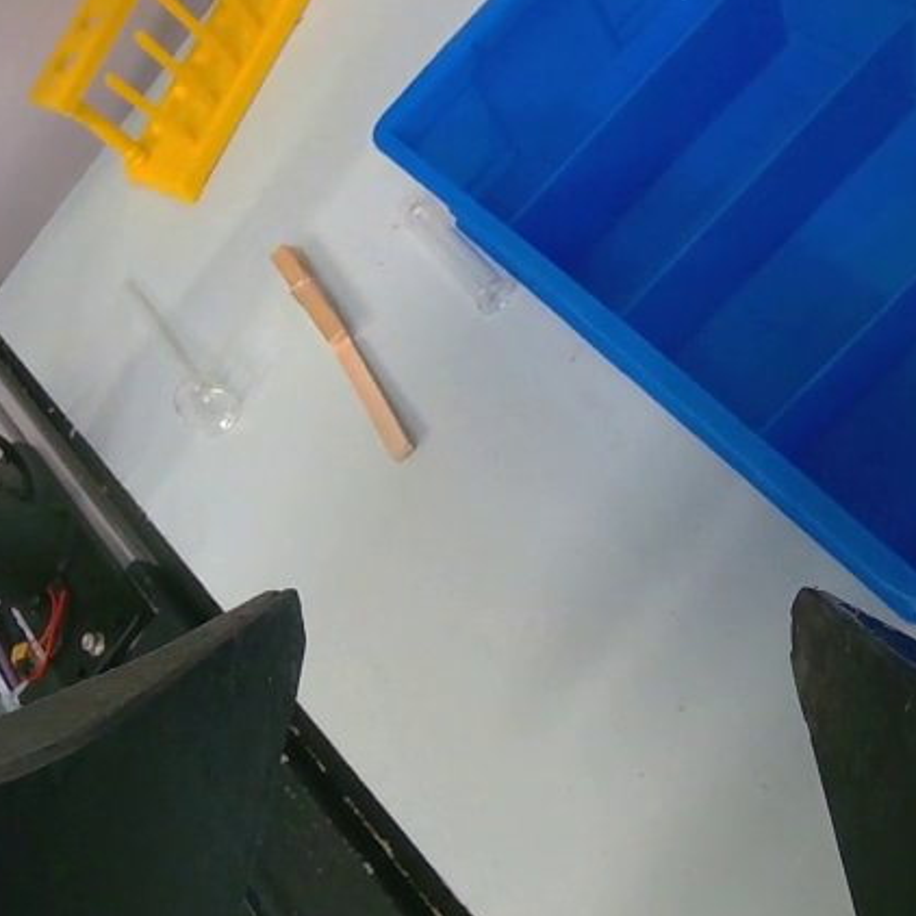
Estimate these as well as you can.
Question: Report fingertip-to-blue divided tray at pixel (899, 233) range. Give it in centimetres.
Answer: 31.9 cm

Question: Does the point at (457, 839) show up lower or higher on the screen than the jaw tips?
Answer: lower

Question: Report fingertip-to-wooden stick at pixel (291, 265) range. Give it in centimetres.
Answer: 44.2 cm

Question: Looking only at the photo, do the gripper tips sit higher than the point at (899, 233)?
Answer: no

